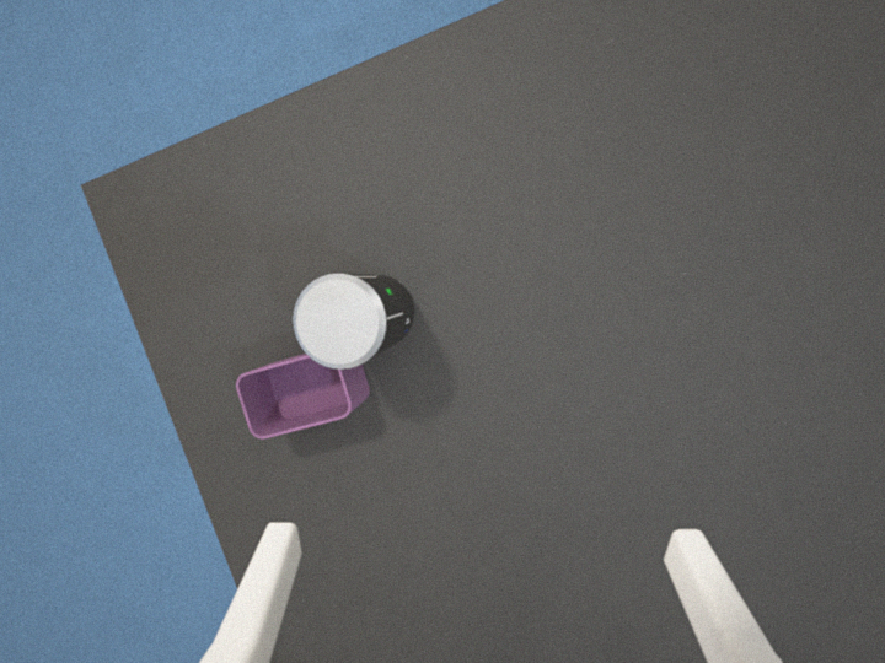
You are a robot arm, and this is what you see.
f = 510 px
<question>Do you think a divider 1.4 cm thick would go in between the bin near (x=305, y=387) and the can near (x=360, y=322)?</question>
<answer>No</answer>
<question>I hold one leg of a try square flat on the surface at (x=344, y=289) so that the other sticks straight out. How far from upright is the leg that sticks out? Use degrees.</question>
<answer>About 0°</answer>
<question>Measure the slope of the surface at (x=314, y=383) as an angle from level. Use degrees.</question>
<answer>About 0°</answer>
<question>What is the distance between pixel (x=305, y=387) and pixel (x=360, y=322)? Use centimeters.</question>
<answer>About 16.5 cm</answer>
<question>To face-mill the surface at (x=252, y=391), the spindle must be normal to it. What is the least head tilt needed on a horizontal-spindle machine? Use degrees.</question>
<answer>About 0°</answer>
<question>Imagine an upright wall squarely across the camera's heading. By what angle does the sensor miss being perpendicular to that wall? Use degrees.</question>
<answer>About 9°</answer>
